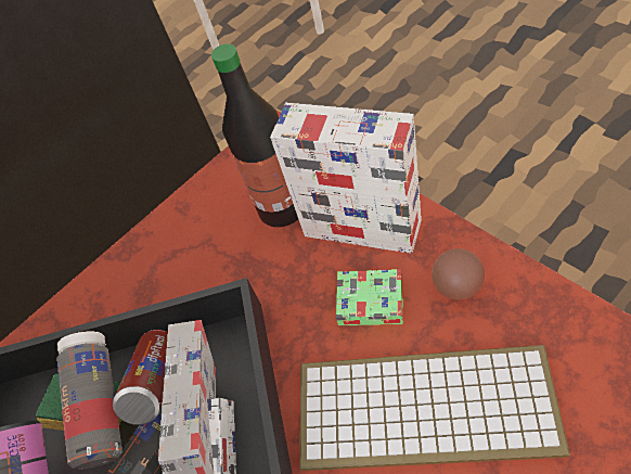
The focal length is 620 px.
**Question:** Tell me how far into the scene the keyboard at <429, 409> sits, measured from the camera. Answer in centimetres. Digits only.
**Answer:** 72.7

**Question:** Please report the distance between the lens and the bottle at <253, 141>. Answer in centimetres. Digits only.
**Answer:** 78.4

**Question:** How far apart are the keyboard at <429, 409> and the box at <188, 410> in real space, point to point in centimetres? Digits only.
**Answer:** 28.2

